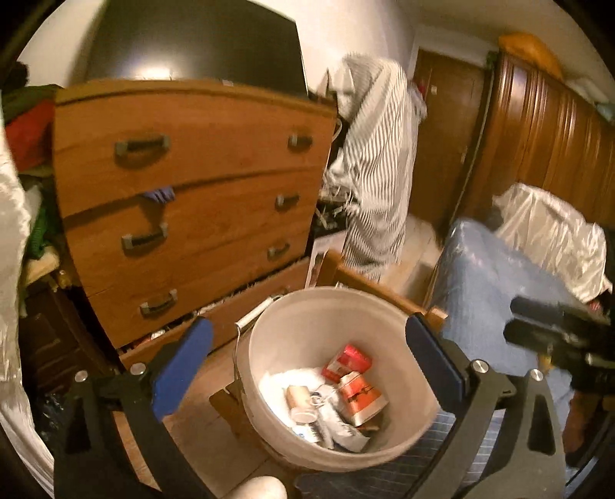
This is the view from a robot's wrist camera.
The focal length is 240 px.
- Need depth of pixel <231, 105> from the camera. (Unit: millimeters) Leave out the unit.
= 385
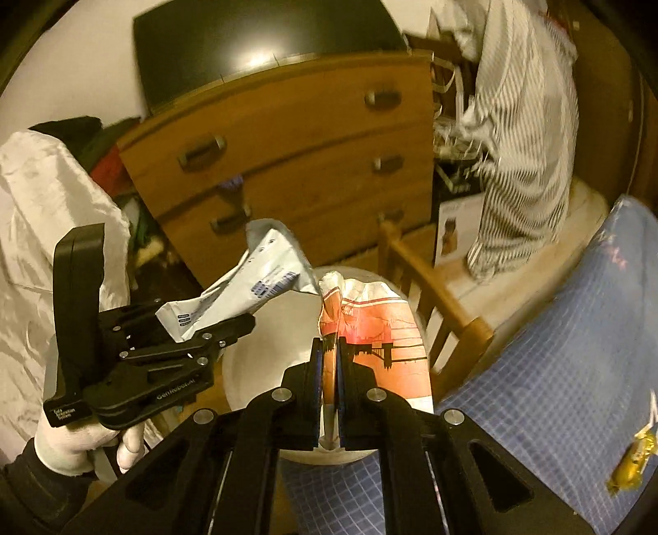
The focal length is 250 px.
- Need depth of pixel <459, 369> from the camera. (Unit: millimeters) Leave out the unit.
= 281
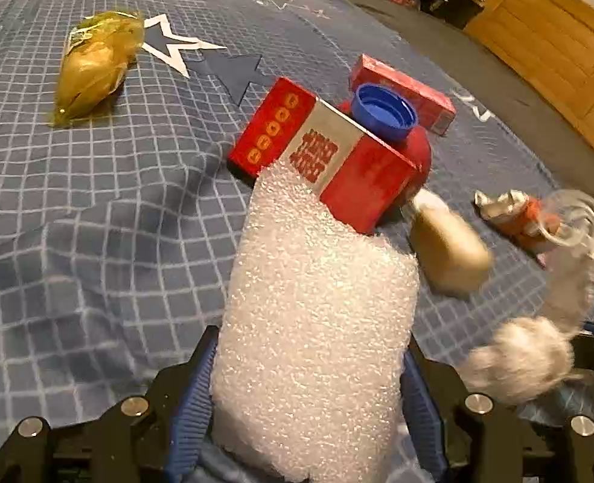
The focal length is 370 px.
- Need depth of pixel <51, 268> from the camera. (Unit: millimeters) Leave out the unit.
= 119
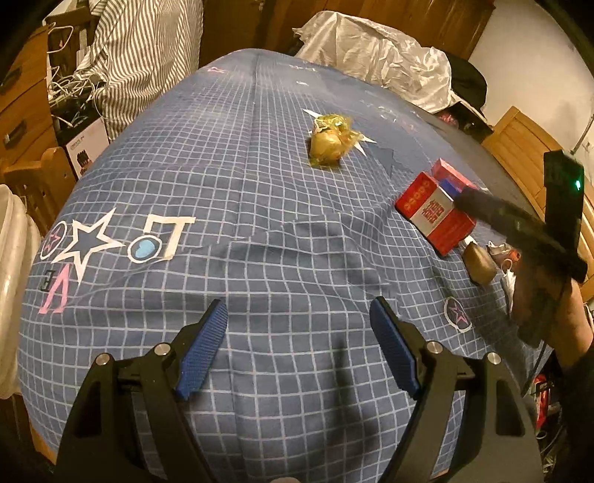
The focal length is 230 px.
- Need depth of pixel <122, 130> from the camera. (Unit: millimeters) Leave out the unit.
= 663
